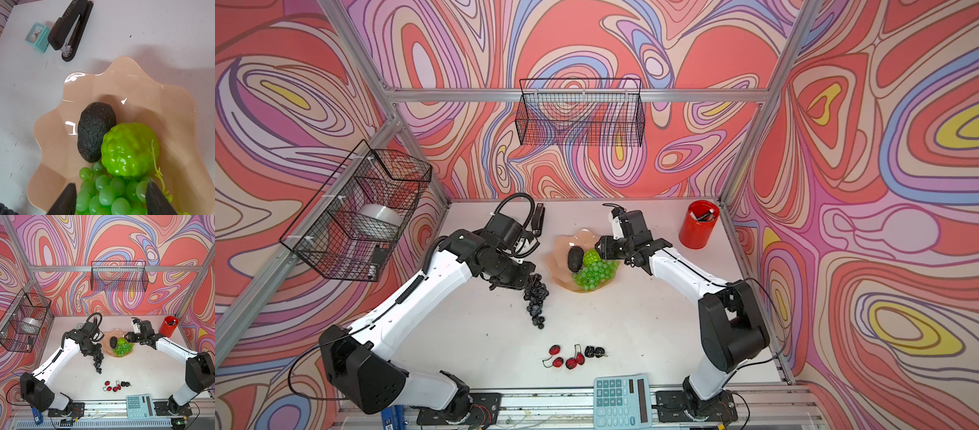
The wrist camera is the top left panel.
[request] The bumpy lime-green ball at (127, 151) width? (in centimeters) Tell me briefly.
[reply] Around 7.1 centimeters, I'd say.
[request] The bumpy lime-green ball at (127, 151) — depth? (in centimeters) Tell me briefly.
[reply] Estimated at 16.4 centimeters.
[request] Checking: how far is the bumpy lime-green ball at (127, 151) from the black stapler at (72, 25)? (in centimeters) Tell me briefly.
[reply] The distance is about 29.7 centimeters.
